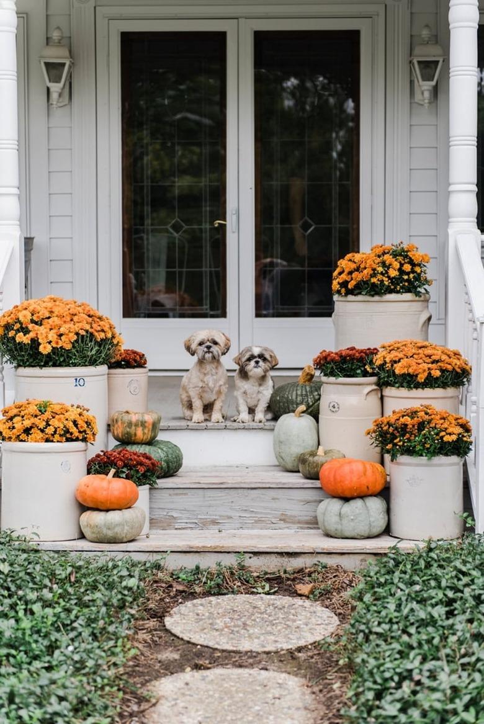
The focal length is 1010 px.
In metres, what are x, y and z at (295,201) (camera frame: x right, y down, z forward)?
(0.38, -1.16, 7.30)

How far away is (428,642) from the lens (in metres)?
3.35

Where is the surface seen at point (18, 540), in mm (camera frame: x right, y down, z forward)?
(-959, 768, 4328)

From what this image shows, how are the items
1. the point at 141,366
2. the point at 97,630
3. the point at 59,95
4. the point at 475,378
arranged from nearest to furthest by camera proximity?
the point at 97,630, the point at 475,378, the point at 141,366, the point at 59,95

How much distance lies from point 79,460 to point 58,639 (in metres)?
1.18

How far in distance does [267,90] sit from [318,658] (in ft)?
15.6

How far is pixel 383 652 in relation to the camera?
10.7 ft

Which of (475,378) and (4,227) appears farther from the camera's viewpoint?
(4,227)

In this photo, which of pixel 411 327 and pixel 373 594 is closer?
pixel 373 594

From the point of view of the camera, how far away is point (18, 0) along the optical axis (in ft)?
23.6

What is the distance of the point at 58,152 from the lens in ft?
24.1

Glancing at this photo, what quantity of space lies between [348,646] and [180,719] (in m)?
0.70

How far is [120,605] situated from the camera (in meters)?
3.94

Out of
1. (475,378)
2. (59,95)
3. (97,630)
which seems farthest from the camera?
(59,95)

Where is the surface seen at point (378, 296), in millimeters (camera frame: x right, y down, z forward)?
(716, -346, 5293)

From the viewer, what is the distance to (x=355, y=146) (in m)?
7.29

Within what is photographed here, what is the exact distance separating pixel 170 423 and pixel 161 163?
2664 millimetres

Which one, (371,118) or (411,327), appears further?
(371,118)

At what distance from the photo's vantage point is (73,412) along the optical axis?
449cm

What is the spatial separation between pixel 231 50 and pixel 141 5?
2.36ft

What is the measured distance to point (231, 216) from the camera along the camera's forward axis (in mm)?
7297

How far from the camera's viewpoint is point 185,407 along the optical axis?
5.46 m

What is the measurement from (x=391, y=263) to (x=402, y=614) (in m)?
2.23
